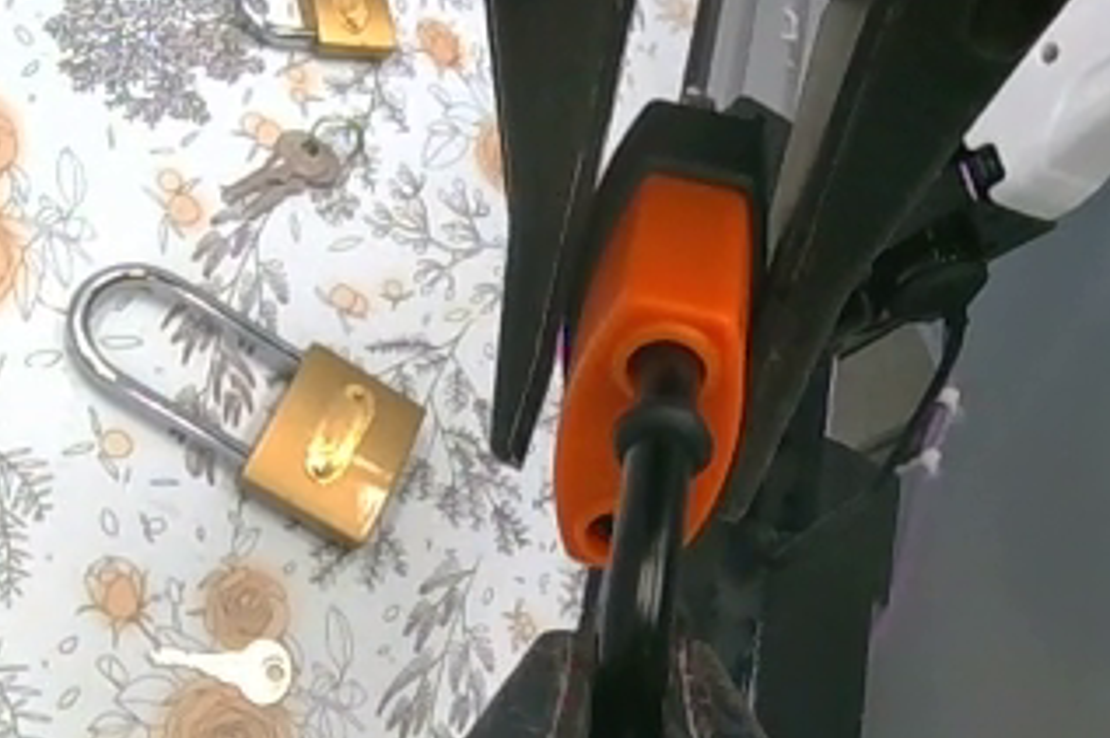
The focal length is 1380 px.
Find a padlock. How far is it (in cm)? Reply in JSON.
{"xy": [330, 452], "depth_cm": 44.3}
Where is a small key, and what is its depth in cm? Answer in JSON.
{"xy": [260, 669], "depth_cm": 42.3}
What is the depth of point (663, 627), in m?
0.133
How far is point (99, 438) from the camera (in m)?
0.419
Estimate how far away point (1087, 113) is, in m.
0.429
